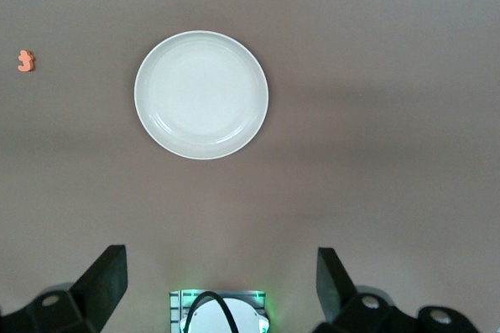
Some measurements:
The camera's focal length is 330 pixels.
Input: Compute the distance along the gripper's forward axis from the finger tips to the beige plate at (201, 95).
Output: 35.0 centimeters in the pointing direction.
Input: In order to align with the beige plate at (201, 95), should the arm translate left or right?
Output: Left!
